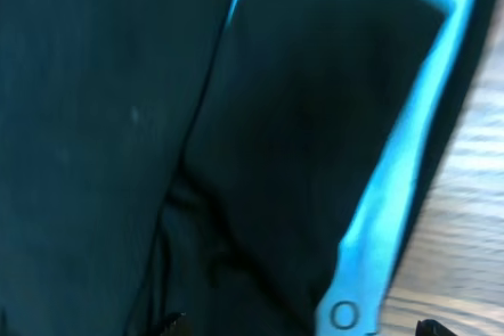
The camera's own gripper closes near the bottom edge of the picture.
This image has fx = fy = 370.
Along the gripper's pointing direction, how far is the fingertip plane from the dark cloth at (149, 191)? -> Approximately 7.8 cm.
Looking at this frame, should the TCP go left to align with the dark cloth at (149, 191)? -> Yes.
